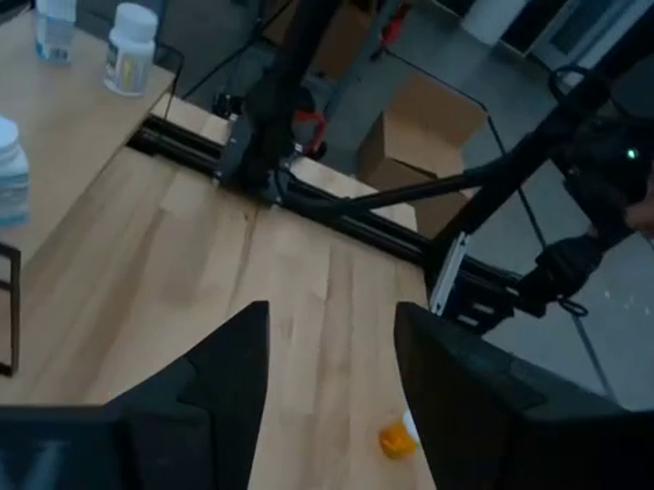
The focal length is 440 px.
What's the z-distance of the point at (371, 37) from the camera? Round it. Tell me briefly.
Depth: 8 feet.
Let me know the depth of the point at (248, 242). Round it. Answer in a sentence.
It's about 2 feet away.
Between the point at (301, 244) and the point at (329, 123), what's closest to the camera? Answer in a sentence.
The nearer one is the point at (301, 244).
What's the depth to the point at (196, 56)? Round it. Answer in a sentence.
The camera is 9 feet from the point at (196, 56).
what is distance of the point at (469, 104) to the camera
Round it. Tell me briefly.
9 feet from the camera.
